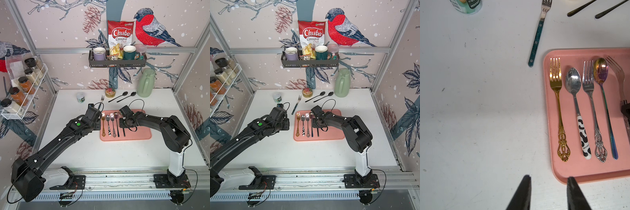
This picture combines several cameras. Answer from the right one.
(1) Which sits further from the lens, the black-and-white handle seen at (584, 137) or pixel (423, 24)?
Solution: pixel (423, 24)
(2) Camera distance of the ornate silver fork seen at (589, 86)? Round it. Write numbers in words.
Solution: twenty-eight centimetres
(3) Let me know the depth of the rainbow-tinted spoon seen at (600, 70). Round it. Write numbers in words.
Solution: twenty-seven centimetres
(4) Please tell me the depth of pixel (448, 126) as seen from the camera. Round it. Write numbers in words.
Solution: thirty centimetres
(5) Is the distance from the camera to pixel (622, 16) smaller than the distance from the camera to pixel (586, 189)?
Solution: nope
(6) How much distance separates the camera from the gold fork seen at (555, 86)? Round it. Write numbers in words.
Solution: twenty-nine centimetres
(7) Which is nearer to the camera, would you say: pixel (553, 170) or pixel (470, 30)?
Solution: pixel (553, 170)
(8) What's the distance to pixel (572, 78) from the camera position? Round it. Write numbers in words.
Solution: twenty-seven centimetres
